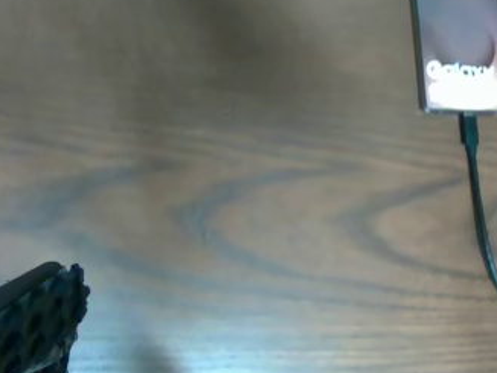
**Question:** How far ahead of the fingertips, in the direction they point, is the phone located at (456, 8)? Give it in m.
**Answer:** 0.331 m.

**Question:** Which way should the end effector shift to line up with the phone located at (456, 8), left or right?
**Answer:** It's right for the phone located at (456, 8).

